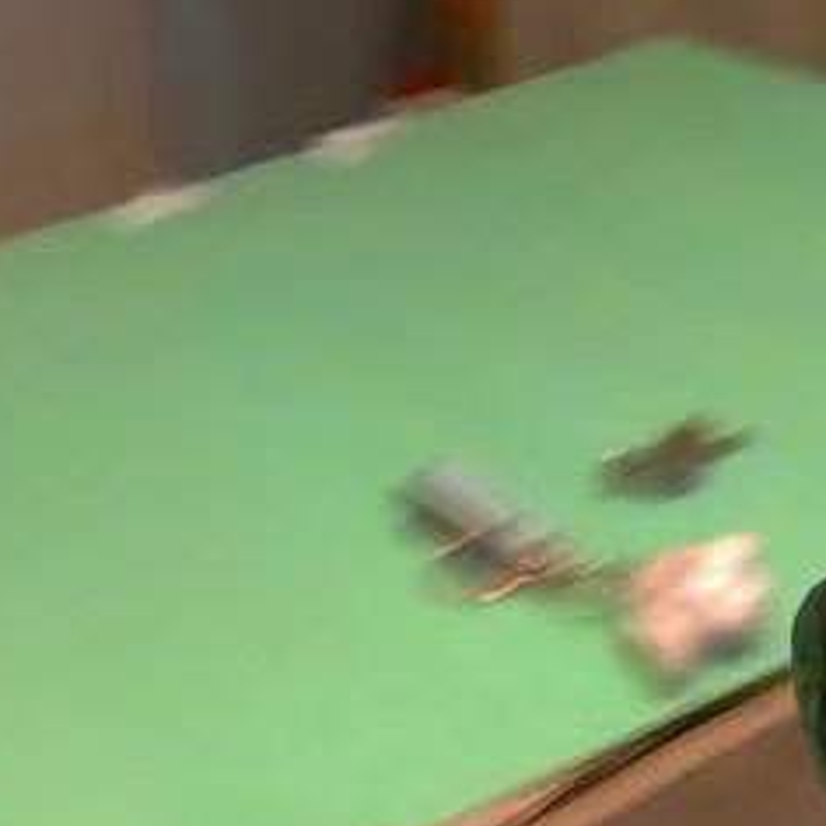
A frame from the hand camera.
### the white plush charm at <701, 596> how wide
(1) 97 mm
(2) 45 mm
2

